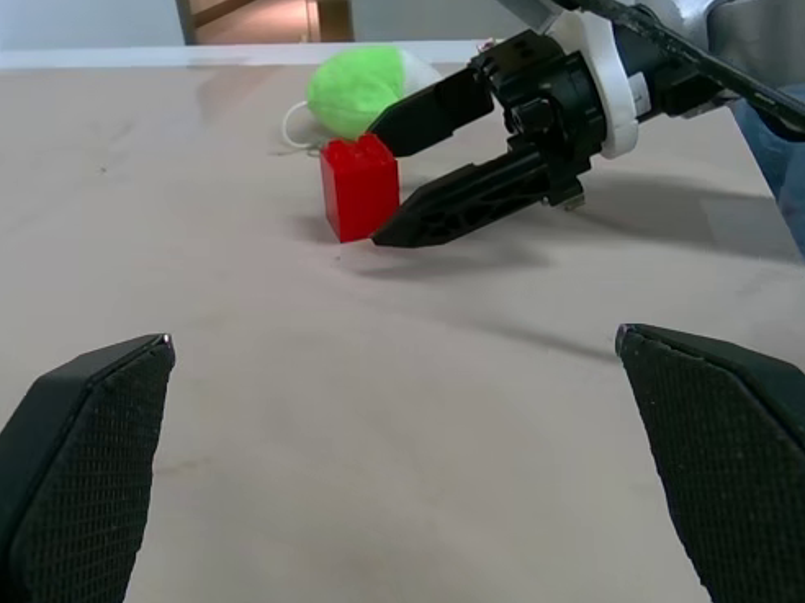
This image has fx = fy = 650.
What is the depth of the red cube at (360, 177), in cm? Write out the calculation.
Actual size ≈ 4.4 cm
Endpoints: (357, 142), (367, 238)
Apparent size = √((367 − 357)² + (238 − 142)²) = 97 px
Distance = focal length × actual size / apparent size = 650 × 4.4 / 97 = 29.5 cm
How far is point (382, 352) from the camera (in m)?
0.234
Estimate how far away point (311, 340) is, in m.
0.243
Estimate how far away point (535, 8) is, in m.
0.258
